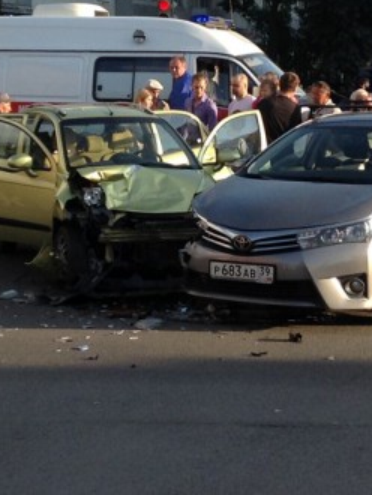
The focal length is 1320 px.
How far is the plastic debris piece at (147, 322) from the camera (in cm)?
953.9
